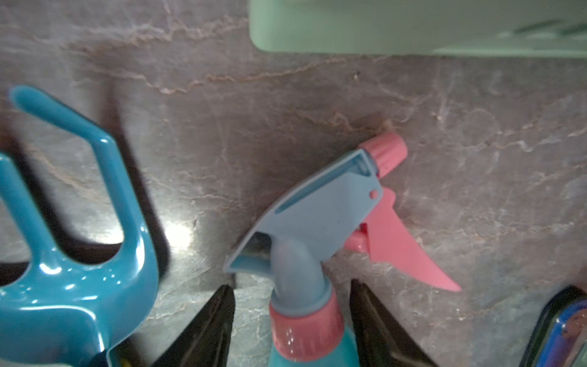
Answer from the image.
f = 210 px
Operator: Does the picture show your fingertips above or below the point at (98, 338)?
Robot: Above.
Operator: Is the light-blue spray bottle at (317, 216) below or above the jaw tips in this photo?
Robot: Above.
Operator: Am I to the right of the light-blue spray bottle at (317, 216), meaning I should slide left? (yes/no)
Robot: No.
